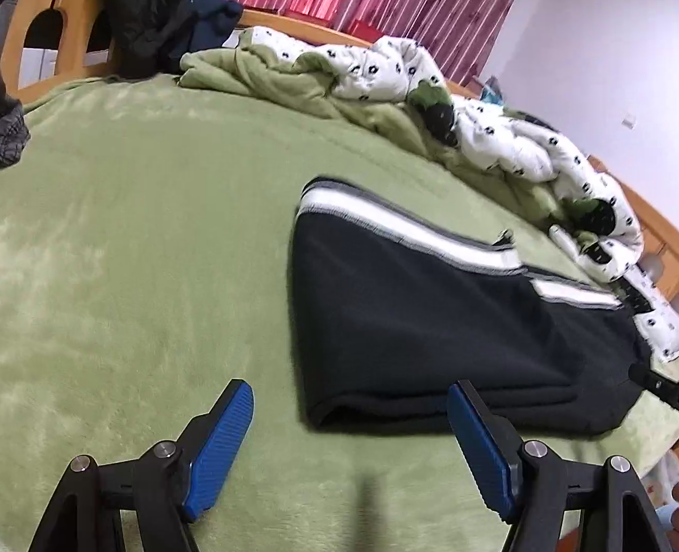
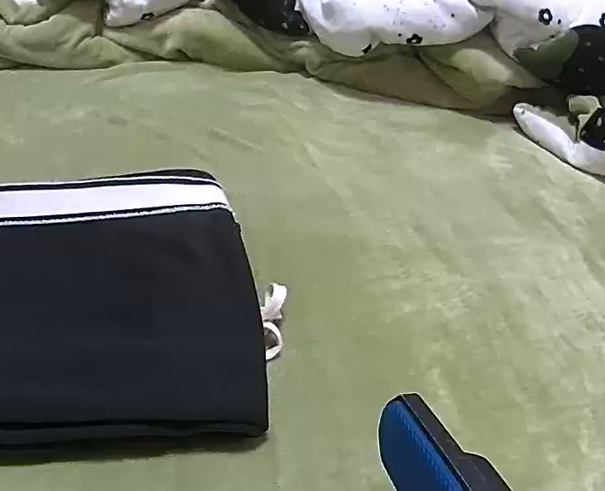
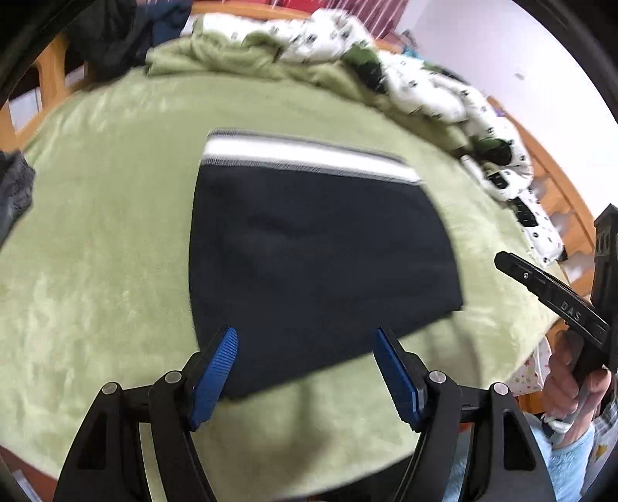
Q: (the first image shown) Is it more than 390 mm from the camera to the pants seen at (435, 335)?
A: Nope
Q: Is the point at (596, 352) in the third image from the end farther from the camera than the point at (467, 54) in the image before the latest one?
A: Nope
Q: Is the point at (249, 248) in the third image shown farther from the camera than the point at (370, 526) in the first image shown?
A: Yep
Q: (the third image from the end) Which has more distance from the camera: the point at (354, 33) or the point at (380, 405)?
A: point at (354, 33)
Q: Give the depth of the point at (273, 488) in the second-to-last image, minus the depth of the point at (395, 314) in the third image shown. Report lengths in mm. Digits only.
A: 103
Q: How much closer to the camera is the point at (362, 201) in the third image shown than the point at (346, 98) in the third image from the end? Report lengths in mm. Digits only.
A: 480
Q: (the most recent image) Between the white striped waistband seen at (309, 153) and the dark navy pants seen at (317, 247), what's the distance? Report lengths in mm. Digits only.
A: 131
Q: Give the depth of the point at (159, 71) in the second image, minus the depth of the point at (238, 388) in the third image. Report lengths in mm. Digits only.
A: 669
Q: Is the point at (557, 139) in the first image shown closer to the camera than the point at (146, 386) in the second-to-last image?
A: Nope
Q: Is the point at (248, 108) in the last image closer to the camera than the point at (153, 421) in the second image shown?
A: Nope
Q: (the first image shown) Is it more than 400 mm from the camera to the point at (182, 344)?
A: Nope
